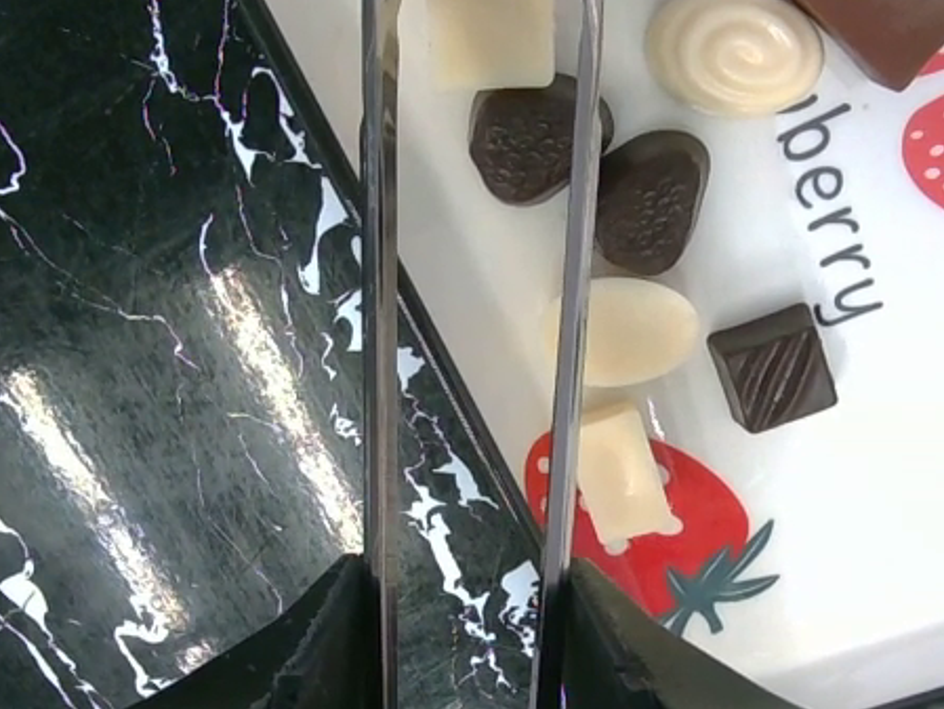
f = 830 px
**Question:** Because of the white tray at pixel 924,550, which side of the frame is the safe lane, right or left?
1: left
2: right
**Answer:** 1

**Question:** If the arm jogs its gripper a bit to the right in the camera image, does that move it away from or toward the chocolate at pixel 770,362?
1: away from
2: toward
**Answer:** 2

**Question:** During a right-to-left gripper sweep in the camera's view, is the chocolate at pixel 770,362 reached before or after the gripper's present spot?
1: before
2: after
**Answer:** 1

